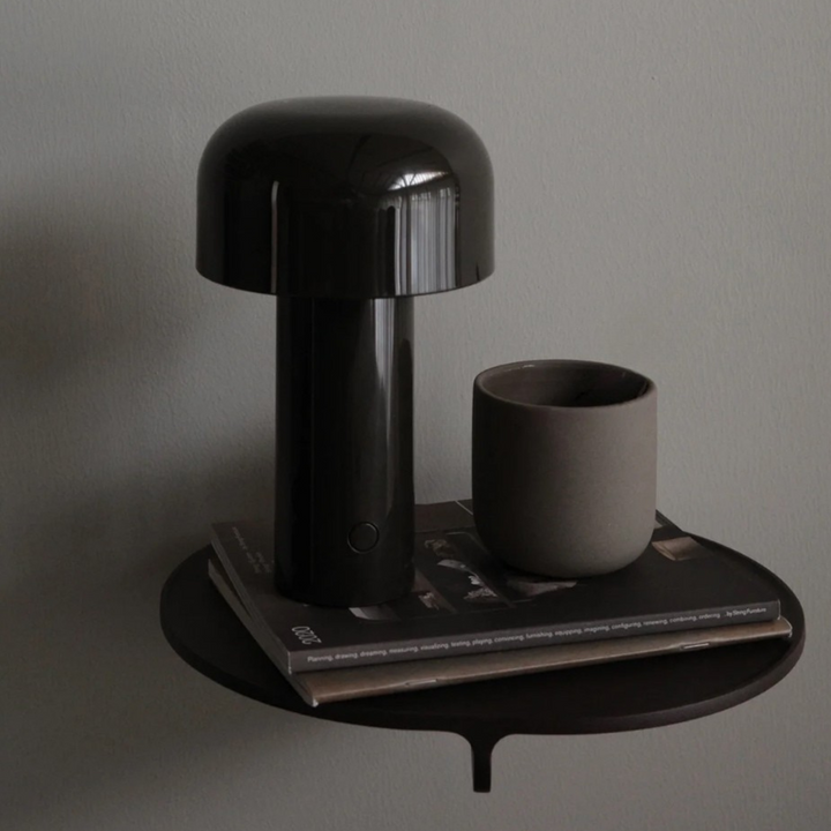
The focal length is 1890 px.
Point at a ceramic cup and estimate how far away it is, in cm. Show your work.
Pixel: (564, 464)
Endpoints: (555, 360), (574, 575)
Size in the image = sqrt((574 - 555)**2 + (575 - 360)**2) = 216 px
Real size ~ 9.1 cm
Depth = focal length * real size / size in the image = 1890 * 9.1 / 216 = 79.6 cm
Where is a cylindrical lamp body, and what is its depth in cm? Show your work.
Pixel: (344, 449)
Endpoints: (344, 301), (344, 604)
Size in the image = 604 - 301 = 303 px
Real size ~ 12.3 cm
Depth = focal length * real size / size in the image = 1890 * 12.3 / 303 = 76.7 cm
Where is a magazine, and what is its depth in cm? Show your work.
Pixel: (489, 599)
Endpoints: (245, 604), (771, 590)
Size in the image = sqrt((771 - 245)**2 + (604 - 590)**2) = 526 px
Real size ~ 21.8 cm
Depth = focal length * real size / size in the image = 1890 * 21.8 / 526 = 78.3 cm
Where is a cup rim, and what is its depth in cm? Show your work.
Pixel: (561, 362)
Endpoints: (473, 381), (656, 388)
Size in the image = sqrt((656 - 473)**2 + (388 - 381)**2) = 183 px
Real size ~ 8.0 cm
Depth = focal length * real size / size in the image = 1890 * 8.0 / 183 = 82.6 cm
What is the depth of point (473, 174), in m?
0.738
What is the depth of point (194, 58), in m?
0.852
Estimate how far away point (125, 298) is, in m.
0.873
